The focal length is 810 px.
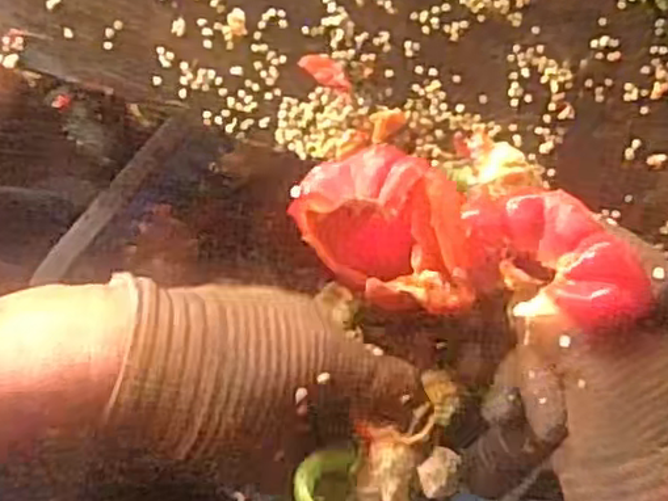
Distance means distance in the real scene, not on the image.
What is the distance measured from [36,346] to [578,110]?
0.331m

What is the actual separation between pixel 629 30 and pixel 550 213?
23.2 centimetres

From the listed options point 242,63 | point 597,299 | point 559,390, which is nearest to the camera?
point 597,299

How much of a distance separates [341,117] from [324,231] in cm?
13.1

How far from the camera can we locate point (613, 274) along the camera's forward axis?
11.36 inches

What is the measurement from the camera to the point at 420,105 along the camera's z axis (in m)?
0.469

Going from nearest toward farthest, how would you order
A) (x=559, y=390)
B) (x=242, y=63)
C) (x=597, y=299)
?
(x=597, y=299) < (x=559, y=390) < (x=242, y=63)

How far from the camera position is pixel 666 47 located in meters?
0.474

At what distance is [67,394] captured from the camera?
295 mm

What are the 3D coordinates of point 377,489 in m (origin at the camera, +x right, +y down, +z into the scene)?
(0.018, 0.101, 0.344)

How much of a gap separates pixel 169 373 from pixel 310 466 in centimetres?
6.7

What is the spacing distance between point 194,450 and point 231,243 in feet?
1.158

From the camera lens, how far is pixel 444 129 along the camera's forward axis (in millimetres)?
472

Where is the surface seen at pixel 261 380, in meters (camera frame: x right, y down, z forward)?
(-0.028, 0.050, 0.316)

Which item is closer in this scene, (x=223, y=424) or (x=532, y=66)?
(x=223, y=424)

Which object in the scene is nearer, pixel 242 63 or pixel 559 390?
pixel 559 390

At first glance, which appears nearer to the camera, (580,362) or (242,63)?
(580,362)

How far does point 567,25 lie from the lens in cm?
47.2

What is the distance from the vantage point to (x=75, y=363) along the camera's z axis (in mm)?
296

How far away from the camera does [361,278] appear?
0.359 m

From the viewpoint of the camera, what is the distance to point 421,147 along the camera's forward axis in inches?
18.57

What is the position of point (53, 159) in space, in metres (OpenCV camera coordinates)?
(-0.255, -0.083, 0.752)
